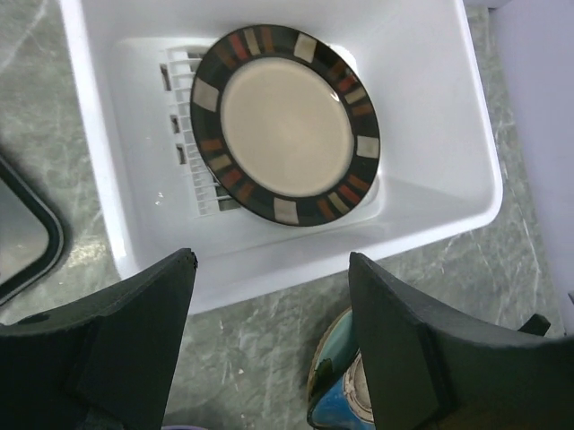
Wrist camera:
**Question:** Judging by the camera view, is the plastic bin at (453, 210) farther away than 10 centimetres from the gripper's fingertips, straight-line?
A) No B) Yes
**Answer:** B

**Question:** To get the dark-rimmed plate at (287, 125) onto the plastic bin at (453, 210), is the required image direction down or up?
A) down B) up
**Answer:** A

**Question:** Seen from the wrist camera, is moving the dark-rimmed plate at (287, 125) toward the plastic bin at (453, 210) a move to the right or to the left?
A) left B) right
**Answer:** B

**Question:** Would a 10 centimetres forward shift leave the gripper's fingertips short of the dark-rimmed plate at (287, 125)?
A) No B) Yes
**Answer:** B

